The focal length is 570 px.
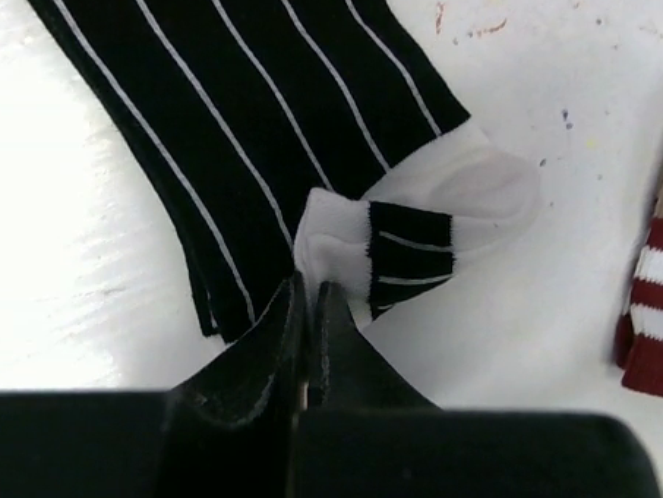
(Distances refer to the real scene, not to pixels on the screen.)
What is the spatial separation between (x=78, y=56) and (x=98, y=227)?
0.04 m

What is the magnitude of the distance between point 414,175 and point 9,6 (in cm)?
11.2

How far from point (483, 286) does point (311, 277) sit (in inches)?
2.35

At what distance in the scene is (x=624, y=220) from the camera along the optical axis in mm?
187

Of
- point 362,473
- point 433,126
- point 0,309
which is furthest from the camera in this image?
point 433,126

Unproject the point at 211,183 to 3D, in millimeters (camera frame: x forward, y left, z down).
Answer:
(150, 31, -17)

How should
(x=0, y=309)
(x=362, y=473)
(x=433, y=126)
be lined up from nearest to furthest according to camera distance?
1. (x=362, y=473)
2. (x=0, y=309)
3. (x=433, y=126)

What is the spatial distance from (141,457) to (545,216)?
0.17 metres

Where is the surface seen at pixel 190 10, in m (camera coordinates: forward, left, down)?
(0.146, 0.037, -0.062)

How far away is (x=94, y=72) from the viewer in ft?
0.47

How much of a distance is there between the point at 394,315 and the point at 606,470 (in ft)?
0.46

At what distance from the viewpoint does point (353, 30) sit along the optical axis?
0.16m

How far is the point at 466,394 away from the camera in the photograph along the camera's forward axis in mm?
179

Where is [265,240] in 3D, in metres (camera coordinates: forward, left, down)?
(0.154, 0.018, -0.002)

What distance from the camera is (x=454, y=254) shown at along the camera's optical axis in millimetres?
165

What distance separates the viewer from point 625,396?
195 millimetres

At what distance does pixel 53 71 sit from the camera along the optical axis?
0.461 ft

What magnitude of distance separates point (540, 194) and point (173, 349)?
4.68 inches

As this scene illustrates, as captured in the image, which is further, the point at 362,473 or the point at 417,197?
the point at 417,197

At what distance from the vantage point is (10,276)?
0.14 meters

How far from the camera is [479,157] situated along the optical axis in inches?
6.60

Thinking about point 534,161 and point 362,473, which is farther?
point 534,161
